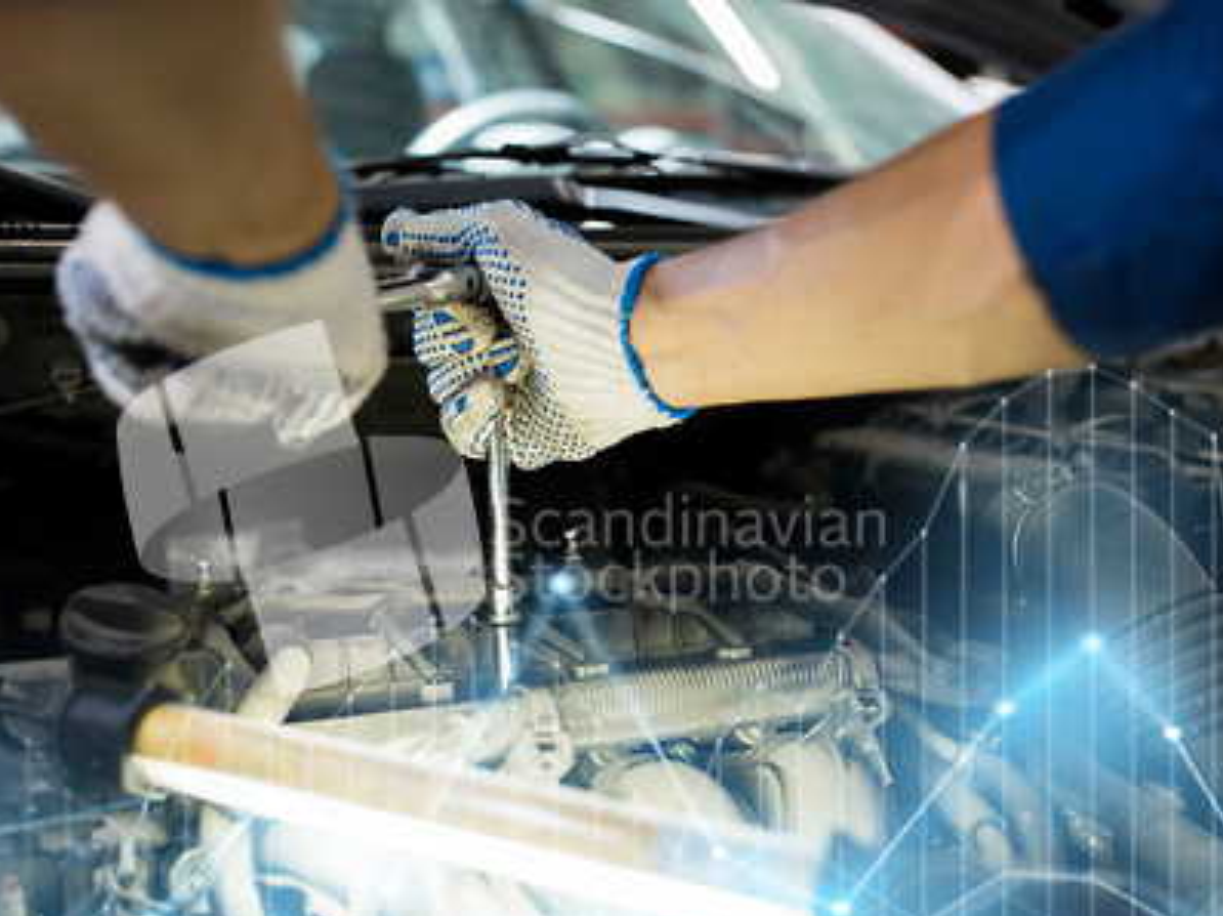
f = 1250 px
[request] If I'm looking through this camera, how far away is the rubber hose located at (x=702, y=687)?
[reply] 810 millimeters
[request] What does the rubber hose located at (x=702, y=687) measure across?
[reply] 28 millimeters
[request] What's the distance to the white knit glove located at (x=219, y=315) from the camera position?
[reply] 441 millimeters
